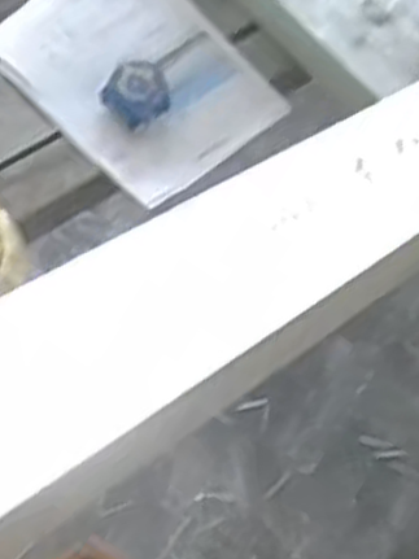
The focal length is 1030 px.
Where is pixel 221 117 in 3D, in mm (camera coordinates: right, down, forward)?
(10, -165, 1068)

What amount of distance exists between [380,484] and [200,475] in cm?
26.8

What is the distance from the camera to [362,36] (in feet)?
3.58

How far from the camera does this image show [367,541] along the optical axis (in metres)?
1.48

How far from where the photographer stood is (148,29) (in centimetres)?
111.3

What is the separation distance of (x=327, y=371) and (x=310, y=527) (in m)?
0.25

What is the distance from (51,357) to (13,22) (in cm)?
66.9

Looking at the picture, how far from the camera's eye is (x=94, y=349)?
559mm

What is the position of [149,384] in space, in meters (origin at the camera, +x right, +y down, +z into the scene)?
(-0.033, 0.058, 0.560)

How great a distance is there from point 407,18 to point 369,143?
403 millimetres

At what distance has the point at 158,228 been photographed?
0.63m

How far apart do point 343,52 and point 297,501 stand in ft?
2.28

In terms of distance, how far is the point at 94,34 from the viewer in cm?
109.7

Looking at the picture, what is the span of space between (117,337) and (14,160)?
521 millimetres

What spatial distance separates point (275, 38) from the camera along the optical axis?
44.44 inches

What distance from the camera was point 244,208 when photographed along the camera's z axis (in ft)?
2.19

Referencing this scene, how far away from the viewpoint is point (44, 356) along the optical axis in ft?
1.78

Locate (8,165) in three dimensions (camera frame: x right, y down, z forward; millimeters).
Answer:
(-206, -116, 1045)
